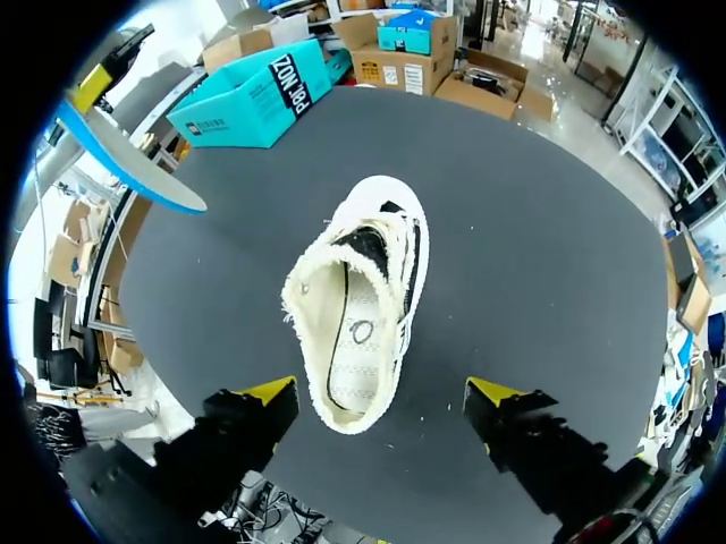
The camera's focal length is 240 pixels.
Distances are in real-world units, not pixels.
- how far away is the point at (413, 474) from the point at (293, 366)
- Around 7.2 in
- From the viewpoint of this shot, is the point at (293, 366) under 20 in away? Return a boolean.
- True
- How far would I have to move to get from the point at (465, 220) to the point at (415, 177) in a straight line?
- Around 3.6 in
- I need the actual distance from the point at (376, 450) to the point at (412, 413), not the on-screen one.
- Around 2.3 in
